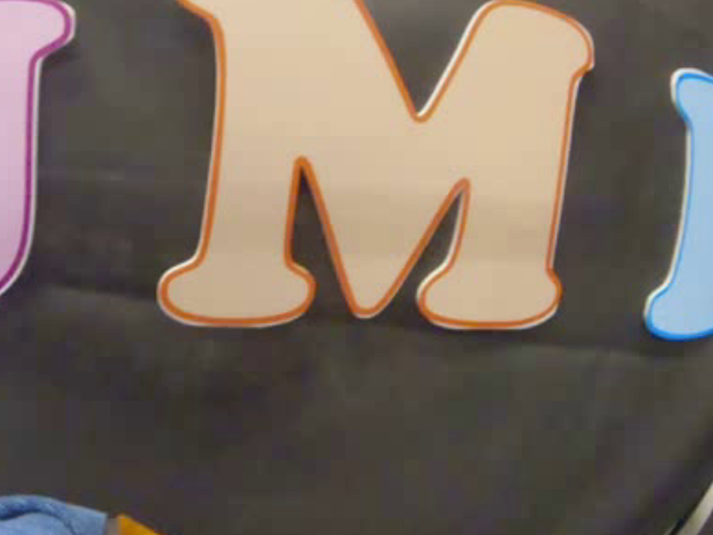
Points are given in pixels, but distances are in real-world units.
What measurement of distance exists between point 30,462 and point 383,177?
0.365 meters

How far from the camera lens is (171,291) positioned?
1.296 feet

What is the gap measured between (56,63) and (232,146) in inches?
5.57

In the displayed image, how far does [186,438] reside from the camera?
0.420 meters

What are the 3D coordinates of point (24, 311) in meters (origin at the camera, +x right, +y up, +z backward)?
(-0.233, -0.036, -0.366)

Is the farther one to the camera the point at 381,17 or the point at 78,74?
the point at 381,17

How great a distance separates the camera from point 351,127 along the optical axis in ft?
1.322

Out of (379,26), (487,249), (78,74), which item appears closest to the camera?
(78,74)

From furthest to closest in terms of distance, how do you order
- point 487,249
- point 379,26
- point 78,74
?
point 487,249
point 379,26
point 78,74

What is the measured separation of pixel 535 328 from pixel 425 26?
28.5 cm

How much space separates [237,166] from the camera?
387 mm

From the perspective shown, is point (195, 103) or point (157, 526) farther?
point (157, 526)

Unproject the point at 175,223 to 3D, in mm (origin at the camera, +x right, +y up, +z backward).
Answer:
(-124, 35, -389)

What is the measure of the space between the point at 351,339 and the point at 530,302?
167 mm

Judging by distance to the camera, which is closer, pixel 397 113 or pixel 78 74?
pixel 78 74

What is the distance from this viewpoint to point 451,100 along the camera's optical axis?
42.8 centimetres

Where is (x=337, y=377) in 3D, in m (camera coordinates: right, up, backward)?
(-0.012, -0.094, -0.450)

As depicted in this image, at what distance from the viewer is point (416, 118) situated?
41.9cm

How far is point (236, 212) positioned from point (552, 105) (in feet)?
0.937

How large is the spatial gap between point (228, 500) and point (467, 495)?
22.9 centimetres

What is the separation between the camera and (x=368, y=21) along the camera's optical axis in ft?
1.264

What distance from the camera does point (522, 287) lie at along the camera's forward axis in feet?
1.604

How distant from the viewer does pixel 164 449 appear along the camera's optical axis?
41.6cm
